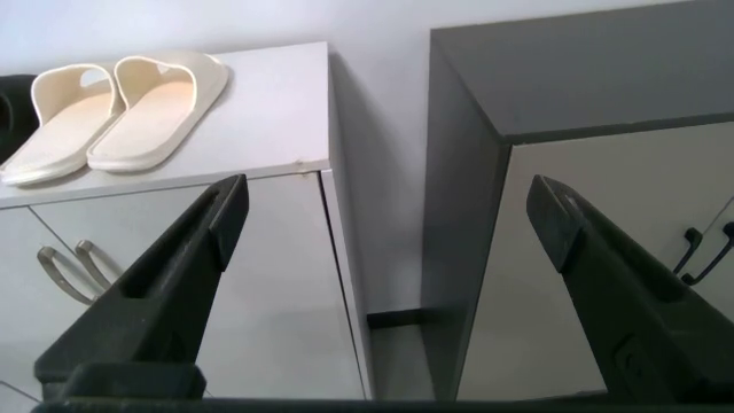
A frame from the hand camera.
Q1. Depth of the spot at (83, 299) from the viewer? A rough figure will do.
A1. 53 cm.

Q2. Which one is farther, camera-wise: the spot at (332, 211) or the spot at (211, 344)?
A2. The spot at (211, 344).

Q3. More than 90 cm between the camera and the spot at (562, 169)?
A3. No.

